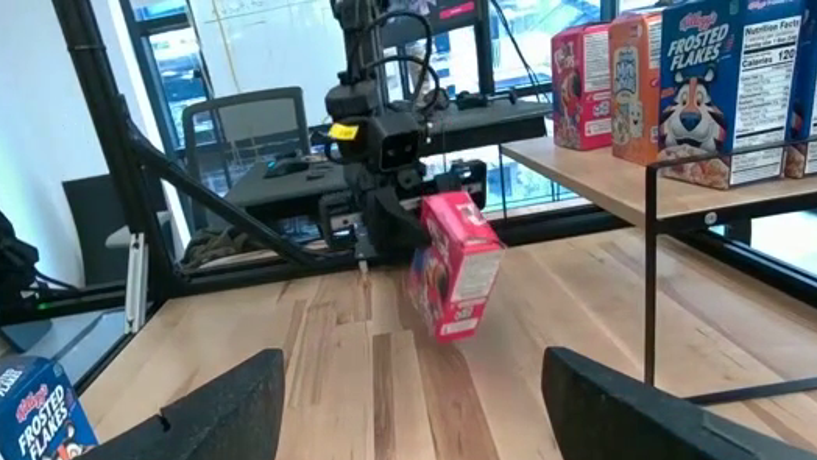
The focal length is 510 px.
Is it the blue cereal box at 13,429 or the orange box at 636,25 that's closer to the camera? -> The closer one is the blue cereal box.
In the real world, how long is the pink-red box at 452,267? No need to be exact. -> around 134 millimetres
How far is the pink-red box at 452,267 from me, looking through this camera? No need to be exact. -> I'd estimate 419 millimetres.
